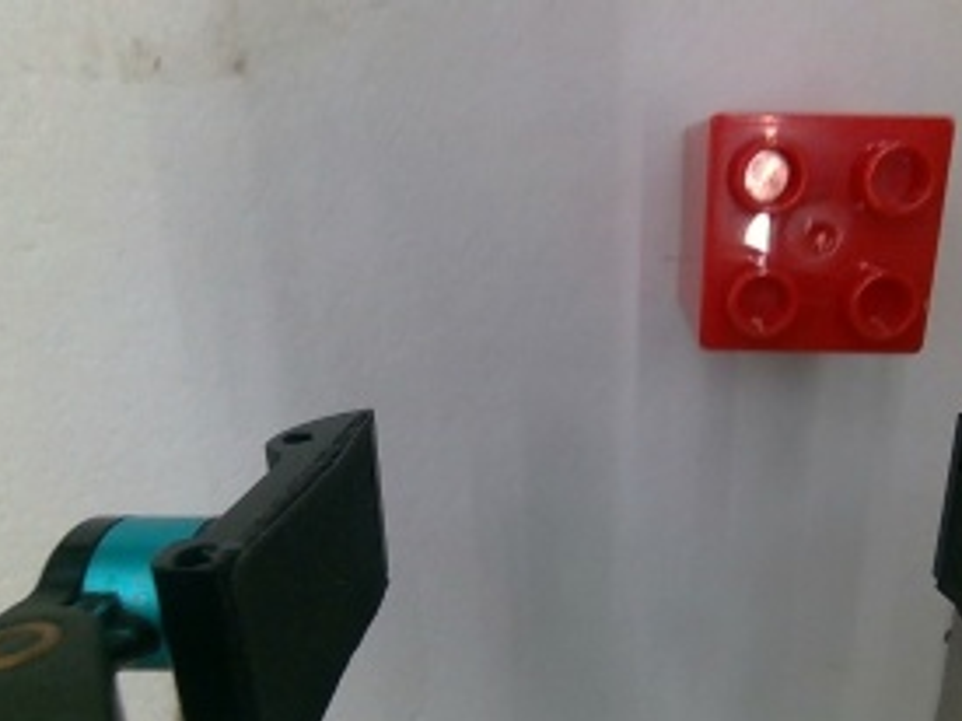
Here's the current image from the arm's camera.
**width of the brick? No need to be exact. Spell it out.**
thirty-three millimetres

